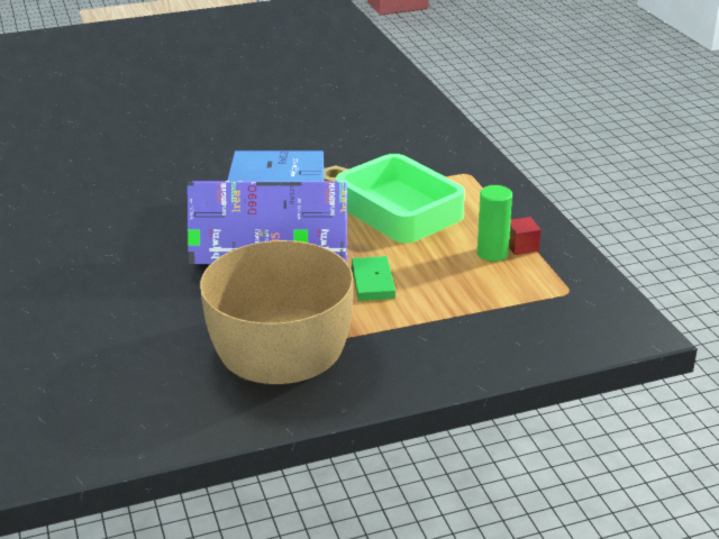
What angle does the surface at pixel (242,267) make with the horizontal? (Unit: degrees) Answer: 87
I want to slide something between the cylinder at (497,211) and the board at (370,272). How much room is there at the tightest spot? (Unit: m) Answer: 0.09
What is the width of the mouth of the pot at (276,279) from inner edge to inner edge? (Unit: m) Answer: 0.13
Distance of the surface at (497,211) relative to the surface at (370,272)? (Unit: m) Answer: 0.14
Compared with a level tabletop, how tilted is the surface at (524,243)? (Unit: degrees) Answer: 90
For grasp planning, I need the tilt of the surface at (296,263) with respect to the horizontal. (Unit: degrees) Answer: 87
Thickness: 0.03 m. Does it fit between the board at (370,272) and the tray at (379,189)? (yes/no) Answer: yes
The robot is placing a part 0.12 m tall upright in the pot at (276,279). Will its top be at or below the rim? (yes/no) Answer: no
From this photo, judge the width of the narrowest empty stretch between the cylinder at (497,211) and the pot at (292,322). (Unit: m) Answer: 0.17
